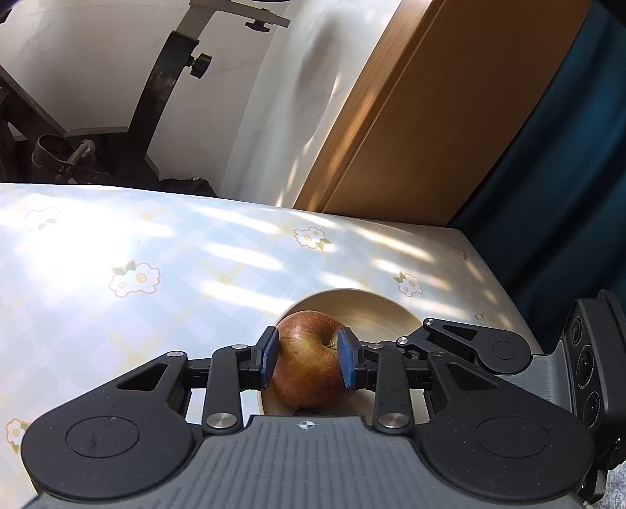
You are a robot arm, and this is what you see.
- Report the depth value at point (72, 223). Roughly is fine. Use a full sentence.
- Along the camera's viewing axis, point (72, 223) is 21 cm out.
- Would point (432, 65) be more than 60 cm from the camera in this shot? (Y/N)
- N
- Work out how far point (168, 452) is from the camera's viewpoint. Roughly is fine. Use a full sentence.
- Measured from the camera, point (168, 452) is 5 cm away.
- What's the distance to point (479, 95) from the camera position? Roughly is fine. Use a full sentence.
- Point (479, 95) sits 32 cm from the camera.
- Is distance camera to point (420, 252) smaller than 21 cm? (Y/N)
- N
